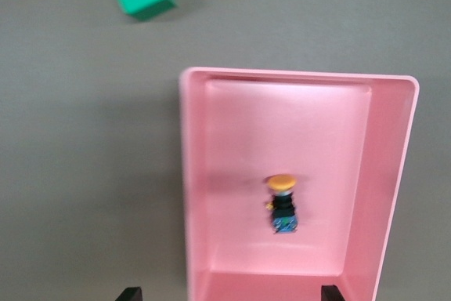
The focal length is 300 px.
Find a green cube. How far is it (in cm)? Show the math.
Location: (142, 5)
Endpoints: (120, 5), (174, 5)
Span in the image = 174 - 120 = 54 px
Physical span ~ 6.2 cm
Depth = focal length * physical span / span in the image = 300 * 6.2 / 54 = 34.4 cm
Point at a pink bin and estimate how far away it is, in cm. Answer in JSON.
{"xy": [333, 130], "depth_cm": 41.7}
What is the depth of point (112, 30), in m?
0.379
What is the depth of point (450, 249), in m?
0.481
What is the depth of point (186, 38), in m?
0.382
